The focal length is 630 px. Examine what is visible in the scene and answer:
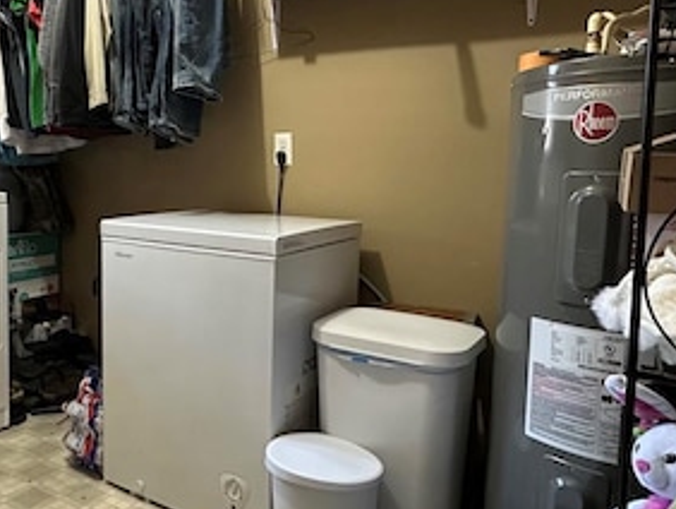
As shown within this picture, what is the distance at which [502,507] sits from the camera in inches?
62.0

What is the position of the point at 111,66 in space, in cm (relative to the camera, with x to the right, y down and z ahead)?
(-75, -62, 196)

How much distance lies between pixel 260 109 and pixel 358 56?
41 centimetres

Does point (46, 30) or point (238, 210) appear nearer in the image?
point (46, 30)

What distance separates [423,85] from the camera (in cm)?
204

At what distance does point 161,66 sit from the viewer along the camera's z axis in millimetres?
1963

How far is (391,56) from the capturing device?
6.79ft

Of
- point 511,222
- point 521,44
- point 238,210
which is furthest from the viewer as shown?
point 238,210

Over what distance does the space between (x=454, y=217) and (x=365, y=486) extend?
874mm

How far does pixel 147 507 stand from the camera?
1.90 meters

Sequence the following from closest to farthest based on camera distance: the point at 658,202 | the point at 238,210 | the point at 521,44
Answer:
the point at 658,202
the point at 521,44
the point at 238,210

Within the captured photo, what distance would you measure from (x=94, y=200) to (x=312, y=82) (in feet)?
3.90

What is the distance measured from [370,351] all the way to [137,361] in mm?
719

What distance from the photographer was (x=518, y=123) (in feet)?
4.82

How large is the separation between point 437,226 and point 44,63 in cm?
140

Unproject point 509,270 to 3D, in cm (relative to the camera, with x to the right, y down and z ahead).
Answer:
(36, 3, 152)

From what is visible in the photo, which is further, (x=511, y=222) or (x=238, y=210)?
(x=238, y=210)

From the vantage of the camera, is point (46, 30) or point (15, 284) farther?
point (15, 284)

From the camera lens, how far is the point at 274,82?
7.40ft

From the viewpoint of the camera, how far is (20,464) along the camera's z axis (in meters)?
2.06

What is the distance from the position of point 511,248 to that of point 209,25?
119 centimetres

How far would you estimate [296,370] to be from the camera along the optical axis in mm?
1749

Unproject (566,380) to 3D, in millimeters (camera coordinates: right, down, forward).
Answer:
(443, 250, 1408)
